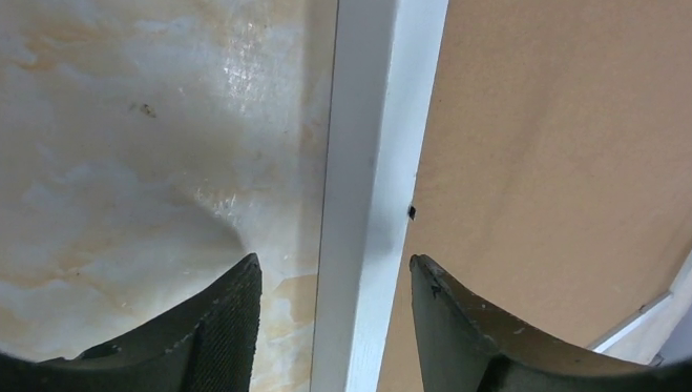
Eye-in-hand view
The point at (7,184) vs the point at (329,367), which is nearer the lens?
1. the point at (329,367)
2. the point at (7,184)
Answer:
2
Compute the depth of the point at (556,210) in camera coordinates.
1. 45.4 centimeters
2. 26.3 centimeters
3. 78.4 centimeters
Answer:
2
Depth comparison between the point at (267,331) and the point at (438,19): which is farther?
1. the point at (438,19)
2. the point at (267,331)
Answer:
2
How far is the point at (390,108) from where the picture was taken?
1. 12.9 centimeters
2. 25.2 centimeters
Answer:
1
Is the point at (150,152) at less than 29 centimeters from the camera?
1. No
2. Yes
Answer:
2
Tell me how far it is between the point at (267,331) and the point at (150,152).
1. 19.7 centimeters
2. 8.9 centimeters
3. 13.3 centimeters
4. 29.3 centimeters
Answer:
2
